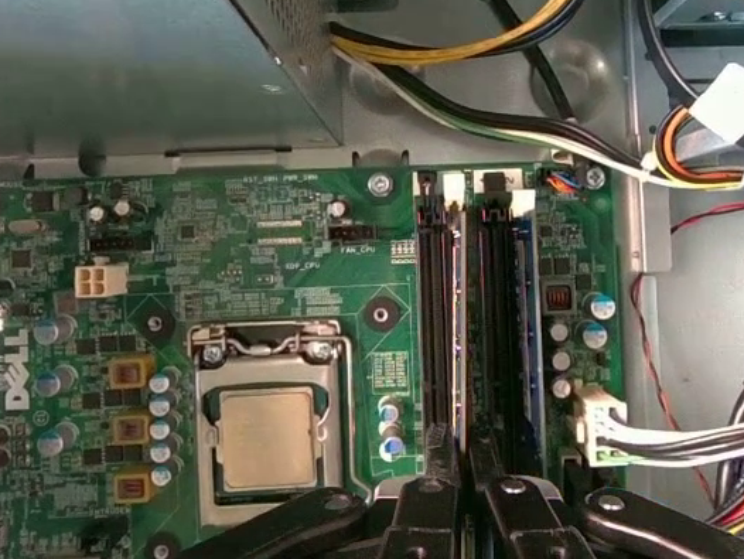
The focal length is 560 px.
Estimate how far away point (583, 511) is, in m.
0.099
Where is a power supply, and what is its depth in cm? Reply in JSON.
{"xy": [146, 20], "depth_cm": 8.3}
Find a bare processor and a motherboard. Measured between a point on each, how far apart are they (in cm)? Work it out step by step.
Bare processor: pixel (265, 438), depth ≈ 18.1 cm
Motherboard: pixel (259, 246), depth ≈ 18.8 cm
Gap across the image ≈ 6.2 cm
Depth gap = 18.8 − 18.1 = 0.7 cm
Total distance = √(gap across the image² + depth gap²) = √(6.2² + 0.7²) = 6.2 cm
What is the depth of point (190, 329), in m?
0.182
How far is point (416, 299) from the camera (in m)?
0.188
